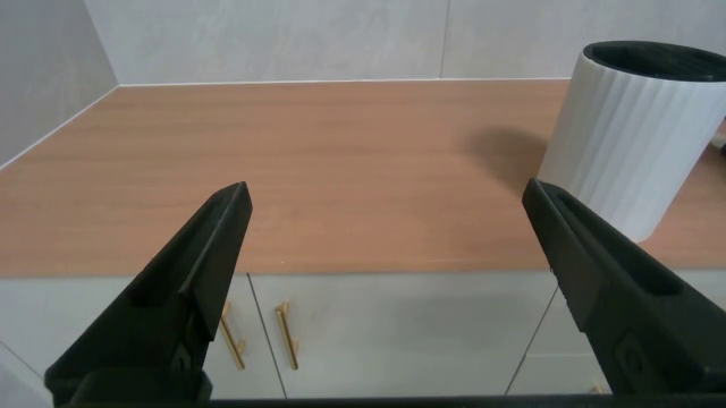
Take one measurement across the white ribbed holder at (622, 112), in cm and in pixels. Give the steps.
True size ~ 15.3 cm
Edges: (570, 80), (697, 160)
Apparent size = sqrt((697 - 570)**2 + (160 - 80)**2) = 150 px
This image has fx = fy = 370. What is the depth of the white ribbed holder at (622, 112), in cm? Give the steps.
Distance = focal length * true size / apparent size = 370 * 15.3 / 150 = 37.7 cm
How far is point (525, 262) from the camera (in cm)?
43.1
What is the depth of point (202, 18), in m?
0.81
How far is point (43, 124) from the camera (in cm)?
68.3
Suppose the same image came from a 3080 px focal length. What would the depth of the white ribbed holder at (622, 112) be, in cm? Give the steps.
Distance = focal length * true size / apparent size = 3080 * 15.3 / 150 = 314.2 cm
